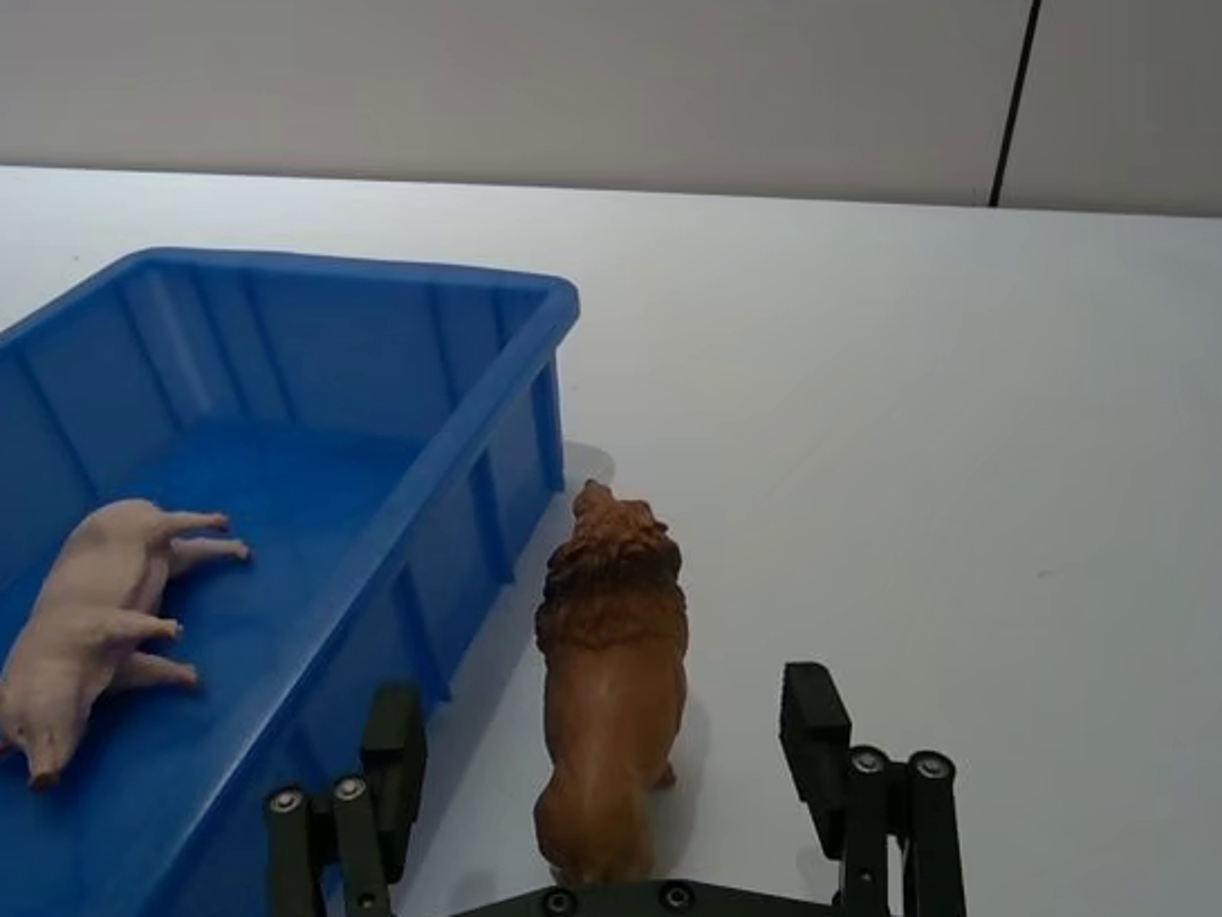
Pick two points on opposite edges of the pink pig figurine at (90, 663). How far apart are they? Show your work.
True size ≈ 8.3 cm
Endpoints: (22, 751), (207, 514)
Size in the image = √((207 − 22)² + (751 − 514)²) = 301 px
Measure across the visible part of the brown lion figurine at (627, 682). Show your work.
True size ≈ 3.0 cm
Endpoints: (545, 682), (684, 683)
Size in the image = √((684 − 545)² + (683 − 682)²) = 139 px
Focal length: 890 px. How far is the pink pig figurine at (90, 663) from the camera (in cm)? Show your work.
Distance = focal length × true size ÷ size in the image = 890 × 8.3 ÷ 301 = 24.5 cm
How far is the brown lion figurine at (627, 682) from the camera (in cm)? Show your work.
Distance = focal length × true size ÷ size in the image = 890 × 3.0 ÷ 139 = 19.2 cm
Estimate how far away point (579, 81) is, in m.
0.505
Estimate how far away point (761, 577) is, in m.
0.276
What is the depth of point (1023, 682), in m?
0.237
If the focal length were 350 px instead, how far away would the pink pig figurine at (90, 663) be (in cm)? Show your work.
Distance = focal length × true size ÷ size in the image = 350 × 8.3 ÷ 301 = 9.7 cm
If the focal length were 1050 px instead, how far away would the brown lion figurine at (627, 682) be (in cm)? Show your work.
Distance = focal length × true size ÷ size in the image = 1050 × 3.0 ÷ 139 = 22.7 cm
